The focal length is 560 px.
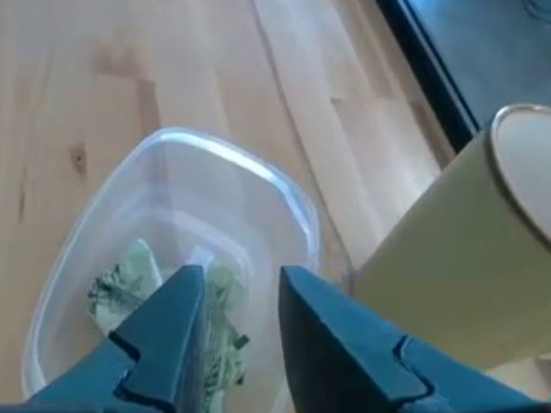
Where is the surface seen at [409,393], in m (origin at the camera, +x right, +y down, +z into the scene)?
(0.015, 0.021, 0.065)

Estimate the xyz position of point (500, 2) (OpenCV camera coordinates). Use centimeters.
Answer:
(112.2, -103.5, 297.8)

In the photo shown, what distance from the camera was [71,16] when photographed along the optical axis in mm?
336

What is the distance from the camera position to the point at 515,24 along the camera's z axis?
2.876m

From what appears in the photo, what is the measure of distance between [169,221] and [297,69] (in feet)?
0.590

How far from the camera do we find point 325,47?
1.452 feet

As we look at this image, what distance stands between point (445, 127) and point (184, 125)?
213mm

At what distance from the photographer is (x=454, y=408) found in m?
0.062

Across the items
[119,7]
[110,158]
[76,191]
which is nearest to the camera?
[76,191]

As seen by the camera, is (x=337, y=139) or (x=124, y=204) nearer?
(x=124, y=204)

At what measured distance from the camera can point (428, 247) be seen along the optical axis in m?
0.252

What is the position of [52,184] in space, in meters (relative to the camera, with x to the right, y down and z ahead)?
(-0.110, -0.011, 0.263)

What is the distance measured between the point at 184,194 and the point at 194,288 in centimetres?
20.6

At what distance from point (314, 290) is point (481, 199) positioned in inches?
5.80

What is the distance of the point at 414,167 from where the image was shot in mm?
400

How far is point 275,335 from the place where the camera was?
10.52 inches

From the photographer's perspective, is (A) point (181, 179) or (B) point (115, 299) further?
(A) point (181, 179)

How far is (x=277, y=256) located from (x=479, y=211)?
0.101 meters

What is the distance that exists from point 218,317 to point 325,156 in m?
0.163

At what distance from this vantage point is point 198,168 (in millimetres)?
275

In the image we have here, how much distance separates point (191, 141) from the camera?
258 mm

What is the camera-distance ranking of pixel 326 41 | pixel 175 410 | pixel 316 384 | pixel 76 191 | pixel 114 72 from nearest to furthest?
pixel 175 410
pixel 316 384
pixel 76 191
pixel 114 72
pixel 326 41

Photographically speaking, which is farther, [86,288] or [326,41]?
[326,41]
